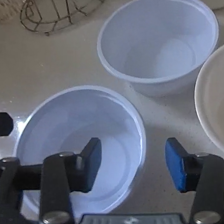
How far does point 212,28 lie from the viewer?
0.218 meters

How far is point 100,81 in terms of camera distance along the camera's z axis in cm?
28.6

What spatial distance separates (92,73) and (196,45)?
0.123 m

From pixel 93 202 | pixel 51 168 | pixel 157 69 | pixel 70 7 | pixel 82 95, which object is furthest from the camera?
pixel 70 7

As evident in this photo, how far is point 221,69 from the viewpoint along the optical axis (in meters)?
0.203

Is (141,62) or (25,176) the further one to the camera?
(141,62)

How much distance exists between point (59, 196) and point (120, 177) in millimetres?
127

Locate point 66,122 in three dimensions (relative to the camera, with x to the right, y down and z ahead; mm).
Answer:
(-38, 10, 217)

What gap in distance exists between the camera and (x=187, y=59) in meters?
0.261

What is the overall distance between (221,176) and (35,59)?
1.022 feet

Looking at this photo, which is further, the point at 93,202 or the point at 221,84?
the point at 221,84

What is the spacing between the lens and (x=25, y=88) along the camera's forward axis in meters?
0.321

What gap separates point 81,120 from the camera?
21.6 cm

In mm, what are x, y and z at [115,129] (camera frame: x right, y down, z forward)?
(3, 14, 205)

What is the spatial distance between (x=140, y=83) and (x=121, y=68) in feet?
0.192

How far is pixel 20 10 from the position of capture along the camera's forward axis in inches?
16.48

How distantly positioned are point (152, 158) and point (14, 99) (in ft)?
0.637

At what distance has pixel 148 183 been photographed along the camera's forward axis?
21.4 centimetres

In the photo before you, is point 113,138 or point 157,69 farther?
point 157,69

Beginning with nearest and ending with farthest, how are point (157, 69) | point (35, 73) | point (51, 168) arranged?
point (51, 168) < point (157, 69) < point (35, 73)

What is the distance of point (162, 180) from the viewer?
213 mm

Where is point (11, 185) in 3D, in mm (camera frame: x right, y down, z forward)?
(-32, 24, 77)

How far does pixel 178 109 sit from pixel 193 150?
4.4 cm
